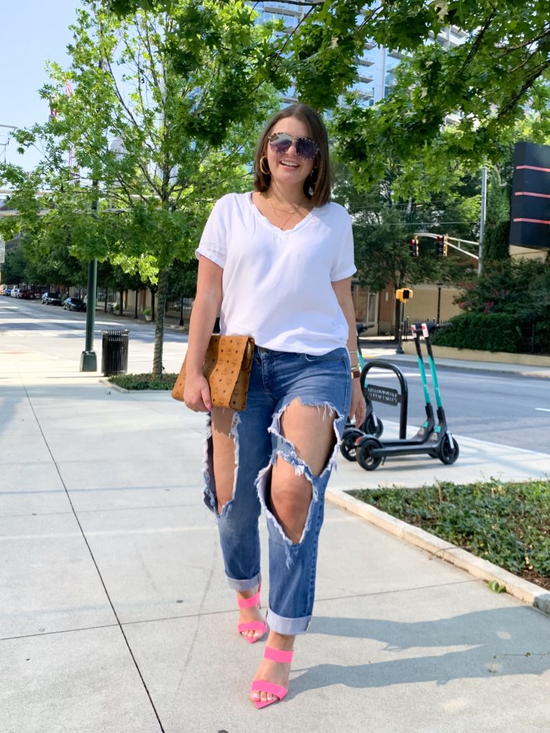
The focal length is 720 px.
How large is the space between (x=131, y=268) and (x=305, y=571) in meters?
13.4

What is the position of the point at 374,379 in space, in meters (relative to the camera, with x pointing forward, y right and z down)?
(17.92, 2.46, 0.31)

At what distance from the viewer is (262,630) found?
303cm

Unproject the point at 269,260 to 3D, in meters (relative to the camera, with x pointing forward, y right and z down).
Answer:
(2.66, -0.02, -0.39)

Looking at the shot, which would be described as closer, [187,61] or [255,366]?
[255,366]

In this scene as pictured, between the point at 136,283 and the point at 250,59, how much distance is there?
156 ft

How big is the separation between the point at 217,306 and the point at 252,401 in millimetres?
396

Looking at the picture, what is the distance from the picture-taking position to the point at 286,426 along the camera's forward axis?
8.53 ft

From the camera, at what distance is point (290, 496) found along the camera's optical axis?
8.38 ft

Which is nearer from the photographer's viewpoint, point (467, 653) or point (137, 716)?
point (137, 716)

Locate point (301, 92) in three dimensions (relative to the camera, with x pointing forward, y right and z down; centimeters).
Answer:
(519, 19, -197)

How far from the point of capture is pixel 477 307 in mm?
29359

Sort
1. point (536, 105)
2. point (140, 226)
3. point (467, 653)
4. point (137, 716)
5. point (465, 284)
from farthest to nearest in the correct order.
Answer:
point (465, 284)
point (140, 226)
point (536, 105)
point (467, 653)
point (137, 716)

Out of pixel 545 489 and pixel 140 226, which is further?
pixel 140 226

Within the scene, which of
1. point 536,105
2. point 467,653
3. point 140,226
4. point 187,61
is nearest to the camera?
point 467,653

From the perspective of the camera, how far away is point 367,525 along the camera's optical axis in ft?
15.8

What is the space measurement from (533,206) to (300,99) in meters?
24.2

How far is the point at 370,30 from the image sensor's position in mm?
4852

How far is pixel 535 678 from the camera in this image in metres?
2.75

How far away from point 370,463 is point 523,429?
4424 mm

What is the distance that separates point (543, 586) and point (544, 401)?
11473 millimetres

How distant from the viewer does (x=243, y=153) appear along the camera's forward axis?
43.1 ft

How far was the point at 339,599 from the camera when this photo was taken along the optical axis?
11.4ft
